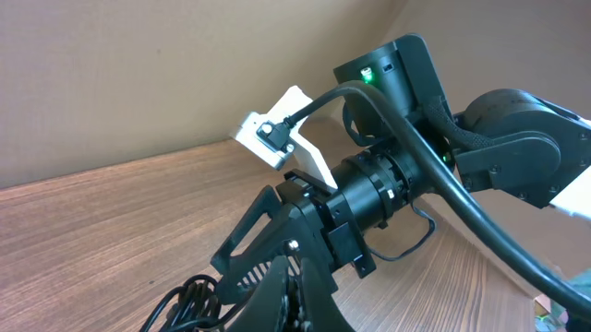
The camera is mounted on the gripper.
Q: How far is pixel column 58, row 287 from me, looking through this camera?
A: 337 millimeters.
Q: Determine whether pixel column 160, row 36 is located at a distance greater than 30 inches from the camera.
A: No.
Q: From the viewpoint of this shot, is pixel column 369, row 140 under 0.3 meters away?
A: Yes.
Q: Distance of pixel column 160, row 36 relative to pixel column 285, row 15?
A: 241 millimeters.
